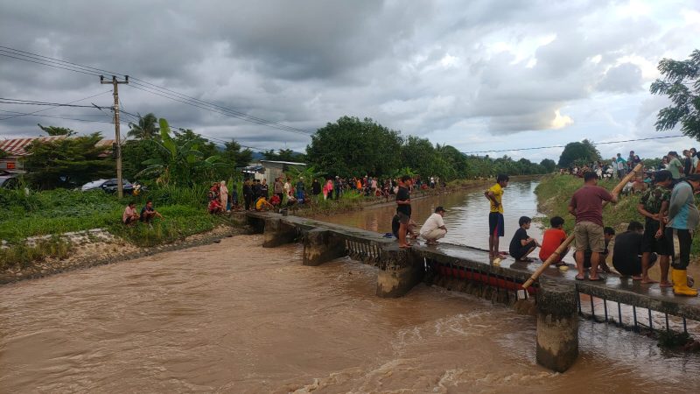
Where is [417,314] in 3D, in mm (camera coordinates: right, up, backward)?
(1236, -2145, -7699)

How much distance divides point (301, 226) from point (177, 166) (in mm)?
8140

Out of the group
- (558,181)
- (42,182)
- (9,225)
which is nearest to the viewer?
(9,225)

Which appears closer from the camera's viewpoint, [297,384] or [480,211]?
[297,384]

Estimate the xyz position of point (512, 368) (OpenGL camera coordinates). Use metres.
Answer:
(2.15, -2.27, -5.60)

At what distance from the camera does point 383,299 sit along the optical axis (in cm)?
859

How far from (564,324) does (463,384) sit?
1484 mm

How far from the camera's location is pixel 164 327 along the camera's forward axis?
24.4 feet

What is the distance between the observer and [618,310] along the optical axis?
22.7ft

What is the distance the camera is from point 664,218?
513 centimetres

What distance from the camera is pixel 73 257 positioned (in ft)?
39.5

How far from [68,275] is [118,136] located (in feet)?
31.4

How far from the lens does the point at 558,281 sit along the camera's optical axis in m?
5.84

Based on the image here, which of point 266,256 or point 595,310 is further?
point 266,256

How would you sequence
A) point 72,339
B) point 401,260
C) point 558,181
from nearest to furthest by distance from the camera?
point 72,339 < point 401,260 < point 558,181

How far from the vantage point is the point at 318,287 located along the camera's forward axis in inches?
383

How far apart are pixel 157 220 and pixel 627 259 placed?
45.8 feet

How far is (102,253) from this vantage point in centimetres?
1270

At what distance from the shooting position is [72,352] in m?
6.52

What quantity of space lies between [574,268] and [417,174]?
36.1 meters

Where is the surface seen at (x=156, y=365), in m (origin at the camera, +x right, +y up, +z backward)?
(-2.75, -2.39, -5.99)

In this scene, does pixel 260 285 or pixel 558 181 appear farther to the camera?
pixel 558 181

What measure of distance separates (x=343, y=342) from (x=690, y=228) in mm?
4793
